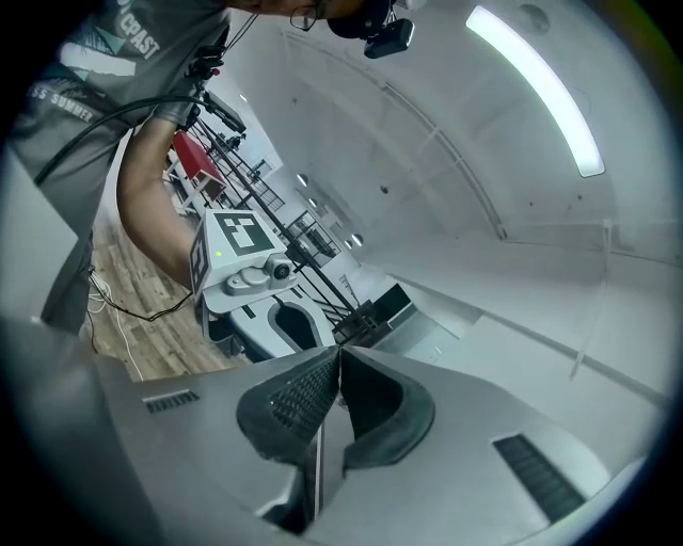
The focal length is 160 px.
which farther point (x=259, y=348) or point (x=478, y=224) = point (x=478, y=224)
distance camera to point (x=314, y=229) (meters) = 6.01
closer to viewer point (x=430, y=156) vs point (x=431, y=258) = point (x=430, y=156)
